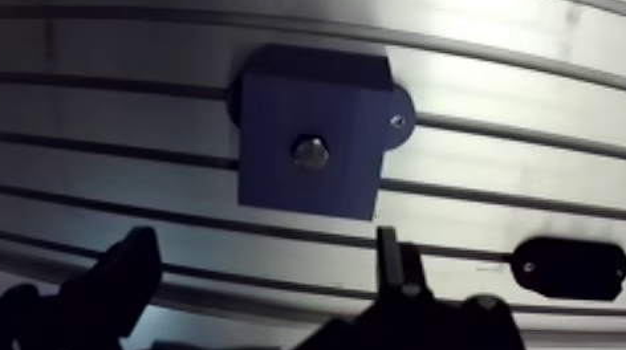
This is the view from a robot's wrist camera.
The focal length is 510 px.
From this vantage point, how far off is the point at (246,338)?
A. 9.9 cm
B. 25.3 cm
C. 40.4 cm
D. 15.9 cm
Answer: C
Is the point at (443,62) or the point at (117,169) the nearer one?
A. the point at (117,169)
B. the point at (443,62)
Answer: B
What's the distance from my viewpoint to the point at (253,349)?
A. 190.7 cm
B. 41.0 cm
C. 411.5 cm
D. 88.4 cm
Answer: B
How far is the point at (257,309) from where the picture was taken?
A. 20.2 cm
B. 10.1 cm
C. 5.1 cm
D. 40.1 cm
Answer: D
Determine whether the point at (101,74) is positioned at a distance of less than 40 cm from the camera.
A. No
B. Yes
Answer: B
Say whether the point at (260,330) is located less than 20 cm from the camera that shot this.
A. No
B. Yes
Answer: A
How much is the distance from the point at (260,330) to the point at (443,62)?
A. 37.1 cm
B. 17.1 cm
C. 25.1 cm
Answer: C
